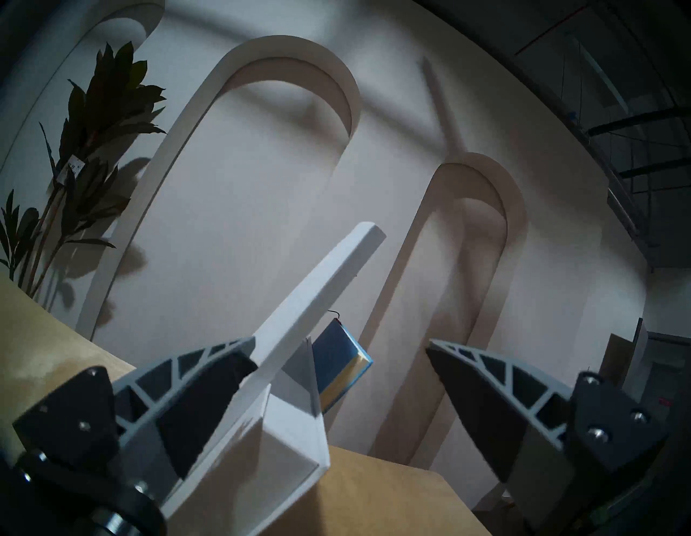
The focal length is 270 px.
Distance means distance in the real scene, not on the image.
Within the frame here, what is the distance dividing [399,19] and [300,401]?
6.938ft

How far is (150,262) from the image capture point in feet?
4.196

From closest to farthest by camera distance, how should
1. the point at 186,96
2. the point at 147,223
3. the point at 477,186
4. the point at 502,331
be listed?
the point at 186,96 < the point at 147,223 < the point at 502,331 < the point at 477,186

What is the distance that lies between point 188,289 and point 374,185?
1113mm

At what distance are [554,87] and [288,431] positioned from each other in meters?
4.413

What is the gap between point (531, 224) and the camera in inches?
63.54

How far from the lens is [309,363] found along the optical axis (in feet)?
0.804

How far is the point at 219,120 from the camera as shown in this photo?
1.357 meters

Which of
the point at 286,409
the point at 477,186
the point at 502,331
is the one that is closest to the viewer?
the point at 286,409

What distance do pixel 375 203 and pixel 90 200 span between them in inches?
52.06

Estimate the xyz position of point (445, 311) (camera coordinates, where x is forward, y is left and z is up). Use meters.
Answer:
(1.672, -0.671, -0.282)

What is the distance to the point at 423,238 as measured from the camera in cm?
164.0

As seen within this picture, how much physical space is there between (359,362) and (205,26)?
6.015 ft

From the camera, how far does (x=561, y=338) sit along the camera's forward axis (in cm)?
168.9

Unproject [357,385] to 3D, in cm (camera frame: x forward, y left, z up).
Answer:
(153.3, -9.4, -69.9)

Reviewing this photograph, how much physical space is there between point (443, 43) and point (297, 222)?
152.8cm

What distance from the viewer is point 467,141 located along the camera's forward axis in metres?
1.500

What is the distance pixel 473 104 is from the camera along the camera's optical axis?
1520 mm

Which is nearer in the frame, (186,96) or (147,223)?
(186,96)

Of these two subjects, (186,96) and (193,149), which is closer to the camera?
(186,96)

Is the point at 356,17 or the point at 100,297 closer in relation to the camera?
the point at 100,297

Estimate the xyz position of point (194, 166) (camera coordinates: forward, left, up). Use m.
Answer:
(1.330, 0.789, 0.543)

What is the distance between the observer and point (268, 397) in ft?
0.458
